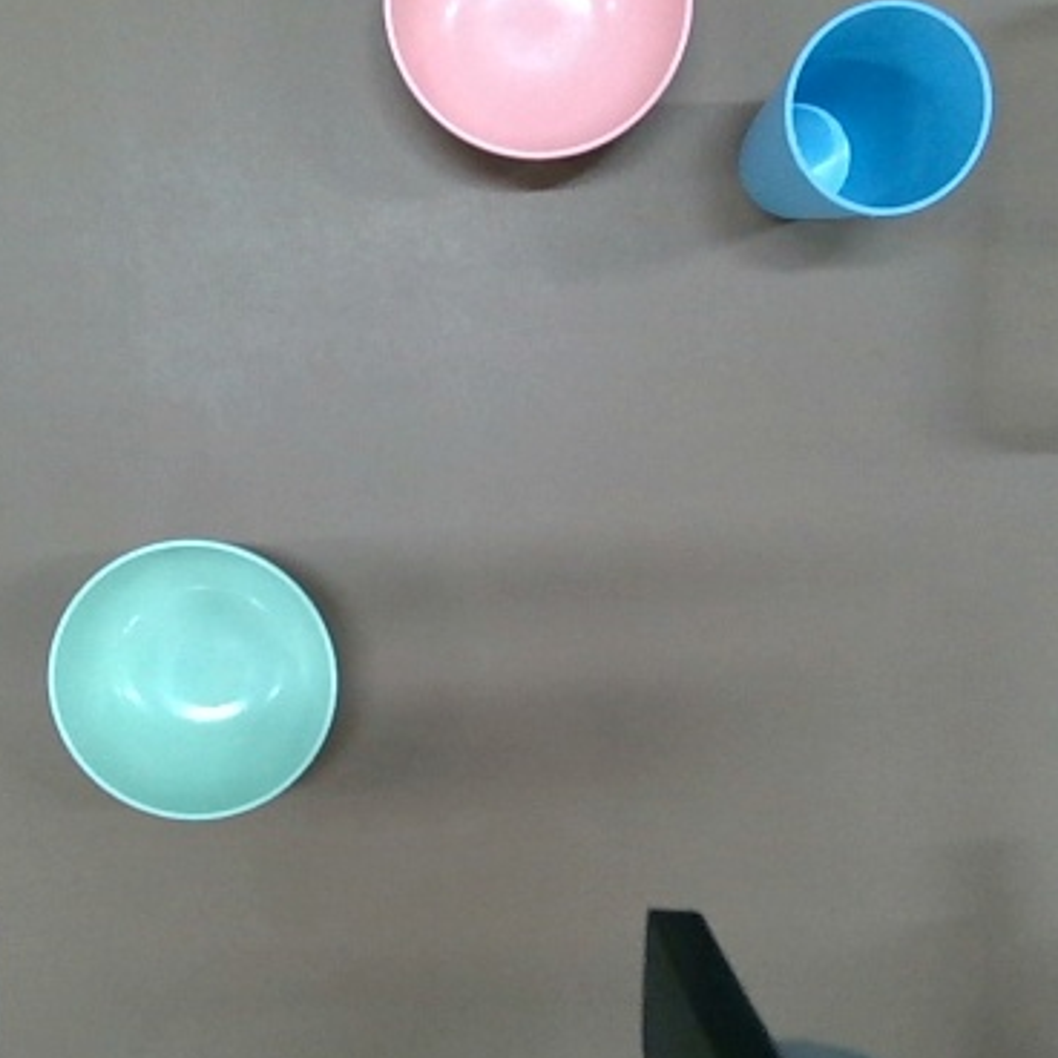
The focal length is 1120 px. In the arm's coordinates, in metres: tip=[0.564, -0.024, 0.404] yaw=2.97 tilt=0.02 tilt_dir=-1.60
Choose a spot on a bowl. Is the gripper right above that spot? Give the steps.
Bowl: at (194, 659)
Going straight down, the gripper lands at: (374, 566)
Error right in the image ≈ -0.093 m
Error up in the image ≈ -0.045 m
Image right, in the arm's axes = (cos(yaw), sin(yaw)) = (cos(2.97), sin(2.97)) = (-0.985, 0.171)
Image up, in the arm's axes = (-sin(yaw), cos(yaw)) = (-0.171, -0.985)
Move = error right × image right + error up × image up = -0.093 × (-0.985, 0.171) + (-0.045) × (-0.171, -0.985) = (0.099, 0.028) m
Target = tip + move = (0.564, -0.024) + (0.099, 0.028) = (0.663, 0.004) m
Length of the move = √(0.099² + 0.028²) = 0.103 m
Lined up (within 0.02 m)? 0.103 ≥ 0.02, so no
